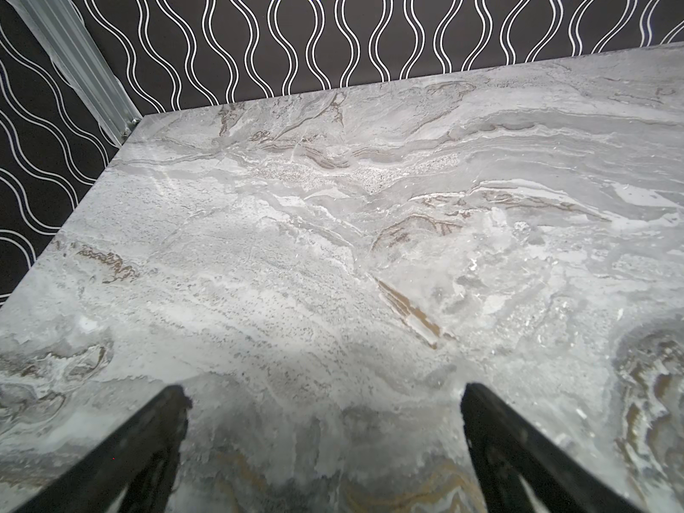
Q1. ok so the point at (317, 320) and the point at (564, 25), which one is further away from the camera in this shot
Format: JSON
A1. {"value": "point at (564, 25)"}

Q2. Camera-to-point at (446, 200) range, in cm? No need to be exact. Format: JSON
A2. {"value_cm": 22}

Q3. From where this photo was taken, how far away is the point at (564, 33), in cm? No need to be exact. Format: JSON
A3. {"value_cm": 36}

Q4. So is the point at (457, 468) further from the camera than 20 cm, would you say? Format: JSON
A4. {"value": false}

